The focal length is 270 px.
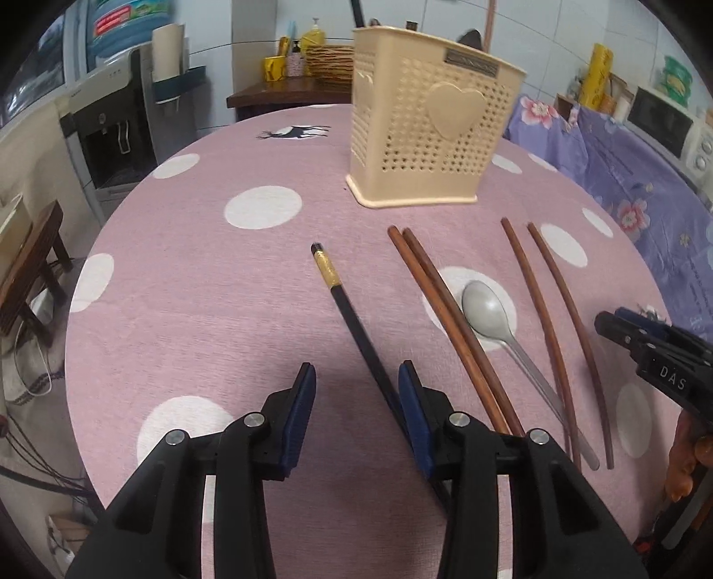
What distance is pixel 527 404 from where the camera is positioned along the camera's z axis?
0.133 m

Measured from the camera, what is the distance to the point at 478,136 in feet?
0.633

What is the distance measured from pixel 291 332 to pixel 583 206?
499 mm

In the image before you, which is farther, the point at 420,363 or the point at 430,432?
the point at 420,363

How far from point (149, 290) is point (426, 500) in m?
0.219

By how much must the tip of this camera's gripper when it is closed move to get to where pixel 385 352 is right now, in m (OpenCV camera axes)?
(0.016, -0.005, 0.019)

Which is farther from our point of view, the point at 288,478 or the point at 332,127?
the point at 332,127

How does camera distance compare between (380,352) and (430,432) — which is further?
(380,352)

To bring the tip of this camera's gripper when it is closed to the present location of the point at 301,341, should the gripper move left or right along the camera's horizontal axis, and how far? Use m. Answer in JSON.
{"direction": "left", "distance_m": 0.031}

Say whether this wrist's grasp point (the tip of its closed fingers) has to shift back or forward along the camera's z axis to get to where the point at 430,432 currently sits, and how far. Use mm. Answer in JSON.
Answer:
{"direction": "back", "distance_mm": 59}

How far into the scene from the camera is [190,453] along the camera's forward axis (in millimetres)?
57

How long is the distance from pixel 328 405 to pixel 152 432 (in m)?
0.102

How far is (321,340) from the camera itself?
0.494ft

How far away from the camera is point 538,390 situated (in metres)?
0.139

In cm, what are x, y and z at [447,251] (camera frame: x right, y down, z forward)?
(7.1, -3.7, 20.6)

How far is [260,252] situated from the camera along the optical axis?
0.188 metres

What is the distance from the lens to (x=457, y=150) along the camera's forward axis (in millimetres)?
204

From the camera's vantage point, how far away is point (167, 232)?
0.643 ft

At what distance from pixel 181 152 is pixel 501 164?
501 mm

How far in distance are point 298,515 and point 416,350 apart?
0.359ft

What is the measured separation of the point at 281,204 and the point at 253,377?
15.7 cm

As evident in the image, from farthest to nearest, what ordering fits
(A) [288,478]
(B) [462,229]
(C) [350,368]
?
(B) [462,229]
(C) [350,368]
(A) [288,478]

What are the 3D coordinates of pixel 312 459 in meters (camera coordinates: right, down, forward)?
(-0.021, 0.075, 0.111)

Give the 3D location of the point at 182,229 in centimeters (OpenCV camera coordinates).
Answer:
(-15.4, -6.1, 20.0)

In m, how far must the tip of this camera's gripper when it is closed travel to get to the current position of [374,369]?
0.015

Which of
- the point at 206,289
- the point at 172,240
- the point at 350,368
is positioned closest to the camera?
the point at 350,368

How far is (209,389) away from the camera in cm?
12.5
